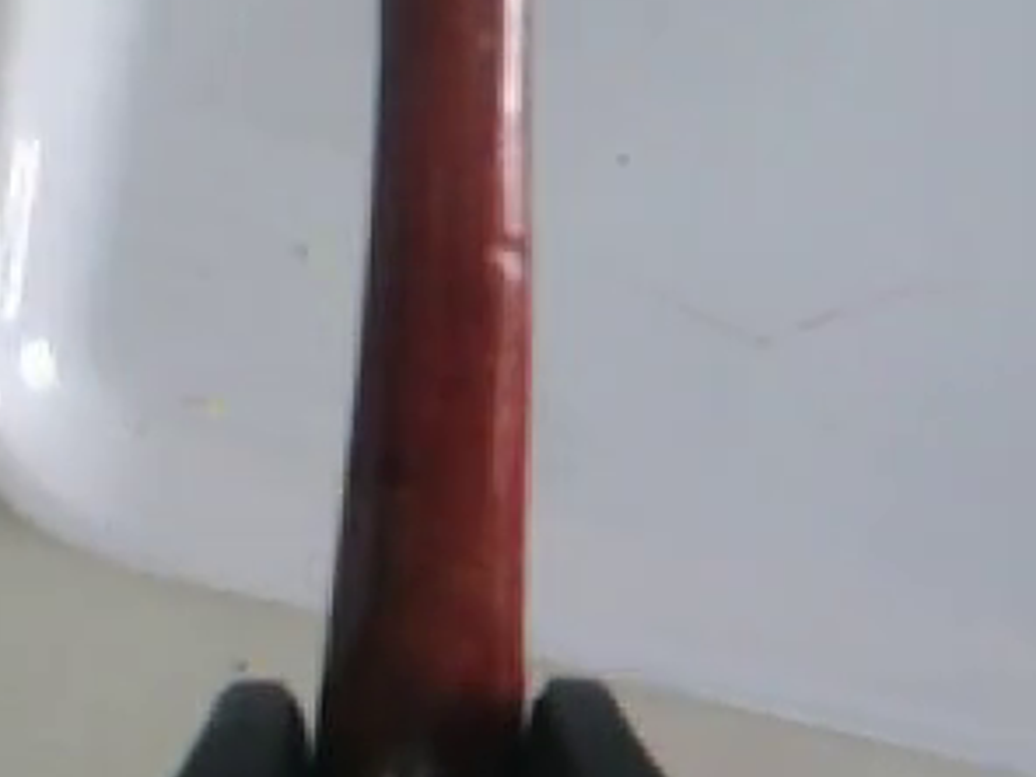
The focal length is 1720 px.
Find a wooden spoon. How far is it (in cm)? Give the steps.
Location: (442, 313)
Opposite edges: (358, 361), (529, 367)
Apparent span = √((529 − 358)² + (367 − 361)²) = 171 px
Actual span ≈ 1.1 cm
Distance = focal length × actual span ÷ apparent span = 1720 × 1.1 ÷ 171 = 11.1 cm
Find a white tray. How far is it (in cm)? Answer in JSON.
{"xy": [981, 138], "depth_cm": 21.2}
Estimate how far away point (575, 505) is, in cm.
23.0
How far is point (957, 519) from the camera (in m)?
0.228
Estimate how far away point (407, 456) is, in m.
0.106
